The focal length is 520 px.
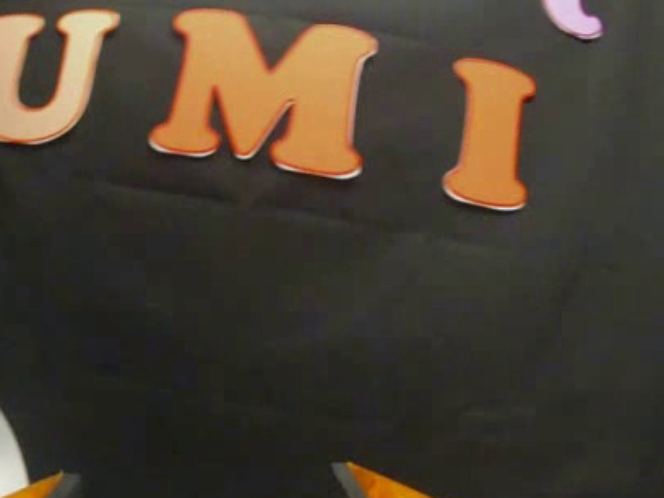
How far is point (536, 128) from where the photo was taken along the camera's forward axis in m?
1.030

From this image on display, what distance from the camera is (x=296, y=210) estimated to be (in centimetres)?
101.4

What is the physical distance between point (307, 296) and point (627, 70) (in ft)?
3.221

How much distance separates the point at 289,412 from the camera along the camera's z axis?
1.025m

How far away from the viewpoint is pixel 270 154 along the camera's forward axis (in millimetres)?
1010

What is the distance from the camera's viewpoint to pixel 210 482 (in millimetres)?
1032

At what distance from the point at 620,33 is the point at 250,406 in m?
1.331

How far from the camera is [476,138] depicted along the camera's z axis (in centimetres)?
102.4

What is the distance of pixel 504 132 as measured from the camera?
102.6cm

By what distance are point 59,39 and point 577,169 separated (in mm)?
1197

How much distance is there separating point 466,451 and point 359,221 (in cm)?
61.2

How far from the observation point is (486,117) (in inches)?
40.35

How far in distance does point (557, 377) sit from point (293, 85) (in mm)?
894

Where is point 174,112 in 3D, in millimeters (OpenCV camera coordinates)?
(-312, -323, 1003)

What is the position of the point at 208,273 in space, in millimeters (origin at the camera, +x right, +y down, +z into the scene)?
(-242, 55, 1014)

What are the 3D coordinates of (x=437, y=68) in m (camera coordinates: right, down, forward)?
(0.236, -0.423, 1.019)

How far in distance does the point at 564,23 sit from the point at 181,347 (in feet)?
3.967

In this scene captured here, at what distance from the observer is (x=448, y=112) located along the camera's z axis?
1.021 m
